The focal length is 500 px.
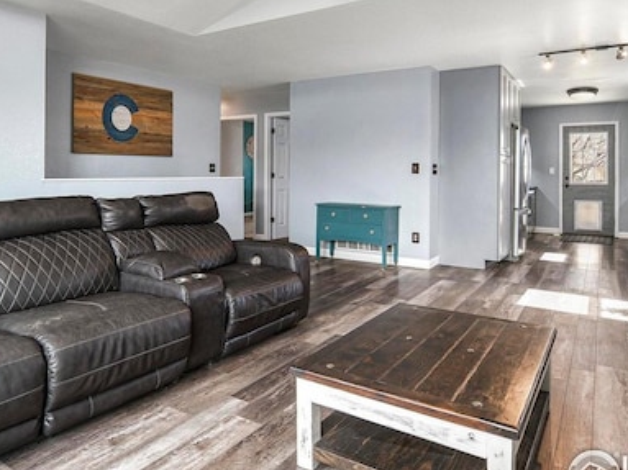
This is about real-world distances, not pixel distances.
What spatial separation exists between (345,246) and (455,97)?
7.36 ft

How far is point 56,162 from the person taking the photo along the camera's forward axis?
462 centimetres

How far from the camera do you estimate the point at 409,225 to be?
20.2 feet

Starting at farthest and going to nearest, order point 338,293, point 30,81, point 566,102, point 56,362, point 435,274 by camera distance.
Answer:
point 566,102 > point 435,274 > point 338,293 > point 30,81 > point 56,362

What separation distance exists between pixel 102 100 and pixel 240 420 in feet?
12.9

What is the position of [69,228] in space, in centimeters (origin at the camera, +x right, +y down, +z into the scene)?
(-145, -4, 285)

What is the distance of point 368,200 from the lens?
6379 millimetres

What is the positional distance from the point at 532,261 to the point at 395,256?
1.87 metres

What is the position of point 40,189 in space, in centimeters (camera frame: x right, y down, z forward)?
(-204, -34, 351)

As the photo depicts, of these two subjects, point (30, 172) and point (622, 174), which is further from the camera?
point (622, 174)

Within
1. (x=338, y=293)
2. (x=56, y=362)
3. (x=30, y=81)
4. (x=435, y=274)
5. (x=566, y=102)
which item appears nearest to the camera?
(x=56, y=362)

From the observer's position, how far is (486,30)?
4.33 metres

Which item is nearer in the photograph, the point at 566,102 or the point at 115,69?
the point at 115,69

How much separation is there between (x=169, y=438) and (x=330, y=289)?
2.86 m

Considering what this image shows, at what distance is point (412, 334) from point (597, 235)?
8498 millimetres

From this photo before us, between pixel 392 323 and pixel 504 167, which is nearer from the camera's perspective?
pixel 392 323

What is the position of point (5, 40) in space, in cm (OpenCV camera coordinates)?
(-219, -138, 321)

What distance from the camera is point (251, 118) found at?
8.21 meters

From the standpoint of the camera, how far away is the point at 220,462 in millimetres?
1969

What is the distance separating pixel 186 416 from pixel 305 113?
504 centimetres

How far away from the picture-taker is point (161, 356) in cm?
240

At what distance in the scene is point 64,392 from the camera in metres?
1.98

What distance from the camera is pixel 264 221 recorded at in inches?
329
